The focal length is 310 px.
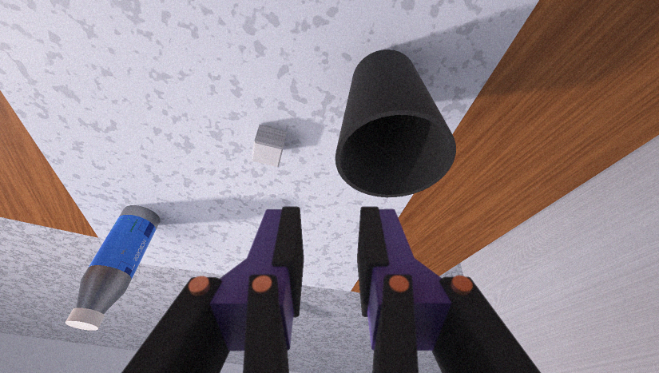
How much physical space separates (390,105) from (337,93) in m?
0.104

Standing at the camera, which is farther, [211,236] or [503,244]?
[503,244]

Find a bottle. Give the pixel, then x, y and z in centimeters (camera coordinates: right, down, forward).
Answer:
[113, 266], at (-24.0, 8.9, 34.7)

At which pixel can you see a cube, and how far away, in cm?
(268, 145), 27.8 cm

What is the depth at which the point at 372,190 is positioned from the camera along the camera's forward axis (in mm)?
217

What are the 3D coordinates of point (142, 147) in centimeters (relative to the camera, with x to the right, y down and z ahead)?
(-19.3, -4.0, 32.2)

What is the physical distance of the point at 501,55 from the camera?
23.4 centimetres

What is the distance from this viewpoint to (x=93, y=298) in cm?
32.7

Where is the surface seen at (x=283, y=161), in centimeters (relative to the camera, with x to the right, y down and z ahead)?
(-4.9, -2.6, 32.8)

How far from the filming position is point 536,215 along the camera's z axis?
1.913 feet

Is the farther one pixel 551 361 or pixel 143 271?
pixel 143 271

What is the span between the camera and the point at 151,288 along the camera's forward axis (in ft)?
7.501

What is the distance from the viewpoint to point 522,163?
0.315m

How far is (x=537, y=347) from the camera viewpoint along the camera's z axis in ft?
1.680

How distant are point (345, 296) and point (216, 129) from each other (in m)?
2.121

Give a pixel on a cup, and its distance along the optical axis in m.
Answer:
(394, 140), 0.244 m

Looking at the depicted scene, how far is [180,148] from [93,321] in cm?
19.9

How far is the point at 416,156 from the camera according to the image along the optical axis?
22.4cm

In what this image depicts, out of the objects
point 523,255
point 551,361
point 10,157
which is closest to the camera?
point 10,157

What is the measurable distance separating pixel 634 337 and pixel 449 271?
1.547 m
